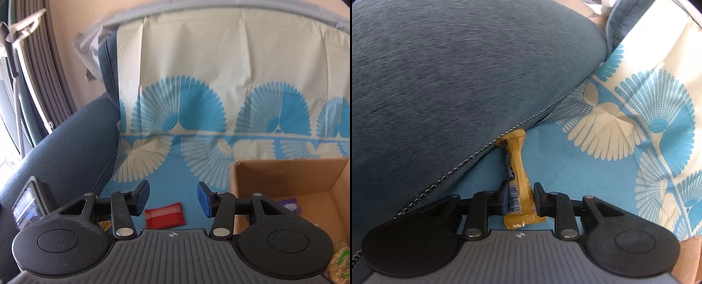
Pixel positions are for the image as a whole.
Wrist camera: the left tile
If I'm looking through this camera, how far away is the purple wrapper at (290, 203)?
The distance between the lens and the purple wrapper at (290, 203) is 236 mm.
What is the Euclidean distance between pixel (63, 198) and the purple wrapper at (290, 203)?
A string stretched from pixel (63, 198) to the purple wrapper at (290, 203) would measure 445 mm.
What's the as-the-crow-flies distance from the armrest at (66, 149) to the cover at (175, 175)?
Measured point to point, the armrest at (66, 149) and the cover at (175, 175) are 274 mm apart.
